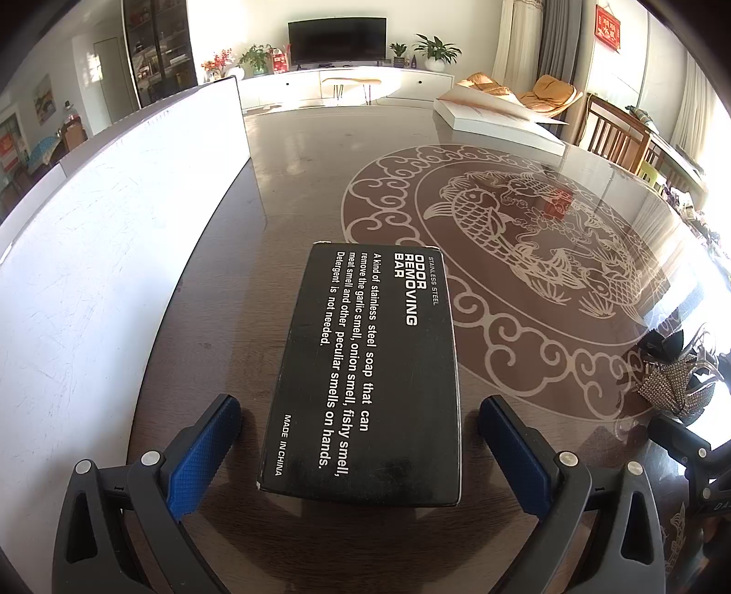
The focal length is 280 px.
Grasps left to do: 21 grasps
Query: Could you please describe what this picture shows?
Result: A black box with white printed text lies on a shiny brown table with a fish design, between the dark fingers of a gripper, with a bright living room in the background.
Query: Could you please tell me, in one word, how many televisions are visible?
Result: One
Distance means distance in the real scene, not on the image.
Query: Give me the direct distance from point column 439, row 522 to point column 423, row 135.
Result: 38.3 cm.
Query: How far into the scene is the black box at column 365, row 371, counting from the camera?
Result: 8.6 cm.
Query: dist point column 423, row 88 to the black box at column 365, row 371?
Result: 283.8 cm.
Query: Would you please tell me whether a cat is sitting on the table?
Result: No, there is no cat sitting on the table.
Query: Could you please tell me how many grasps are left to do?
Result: There are 21 grasps left to do.
